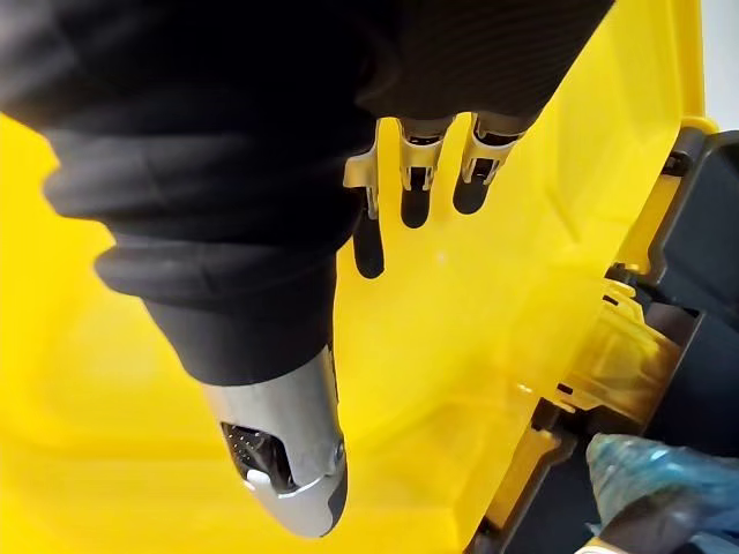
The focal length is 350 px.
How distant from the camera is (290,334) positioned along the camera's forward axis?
2.63 inches

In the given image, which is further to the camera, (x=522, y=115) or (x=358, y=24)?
(x=522, y=115)

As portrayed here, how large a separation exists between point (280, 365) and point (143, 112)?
0.05 metres

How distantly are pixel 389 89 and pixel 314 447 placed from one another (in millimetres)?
76

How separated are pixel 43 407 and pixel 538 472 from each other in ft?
0.89

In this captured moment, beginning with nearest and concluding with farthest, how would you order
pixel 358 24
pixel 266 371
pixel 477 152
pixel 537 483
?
1. pixel 358 24
2. pixel 266 371
3. pixel 477 152
4. pixel 537 483

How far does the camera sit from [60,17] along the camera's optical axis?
0.03 meters

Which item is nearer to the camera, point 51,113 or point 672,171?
point 51,113

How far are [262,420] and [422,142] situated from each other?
11.0 cm

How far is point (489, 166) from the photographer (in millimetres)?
140

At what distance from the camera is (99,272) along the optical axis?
0.193ft

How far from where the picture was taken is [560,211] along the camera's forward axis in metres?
0.23

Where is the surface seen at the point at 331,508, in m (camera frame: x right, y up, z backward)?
(-0.007, -0.058, -0.092)

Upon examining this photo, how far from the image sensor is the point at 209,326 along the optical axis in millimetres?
61

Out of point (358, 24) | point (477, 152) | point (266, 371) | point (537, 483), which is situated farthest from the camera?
point (537, 483)

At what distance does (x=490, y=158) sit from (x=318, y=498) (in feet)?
0.42

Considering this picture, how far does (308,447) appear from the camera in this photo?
80 mm

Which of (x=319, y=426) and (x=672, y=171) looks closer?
(x=319, y=426)

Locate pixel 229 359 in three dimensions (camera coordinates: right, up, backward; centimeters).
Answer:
(-2.5, -1.3, -6.6)

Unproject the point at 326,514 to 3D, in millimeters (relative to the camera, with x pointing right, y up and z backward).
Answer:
(-9, -59, -92)

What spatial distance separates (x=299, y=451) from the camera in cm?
7.9

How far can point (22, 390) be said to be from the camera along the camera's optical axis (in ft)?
0.52
